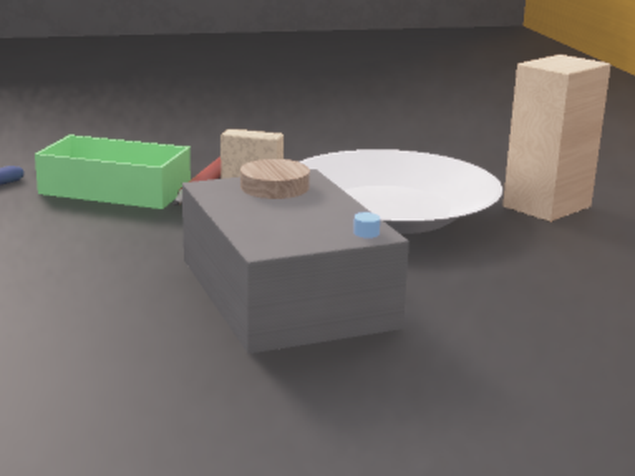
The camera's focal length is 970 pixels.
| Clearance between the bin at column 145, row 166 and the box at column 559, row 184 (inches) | 9.6 inches |
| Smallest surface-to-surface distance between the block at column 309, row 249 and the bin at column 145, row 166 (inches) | 3.9 inches |
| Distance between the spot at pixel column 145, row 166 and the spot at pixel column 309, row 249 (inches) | 9.5 inches |
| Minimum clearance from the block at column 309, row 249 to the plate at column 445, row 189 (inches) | 0.3 inches |
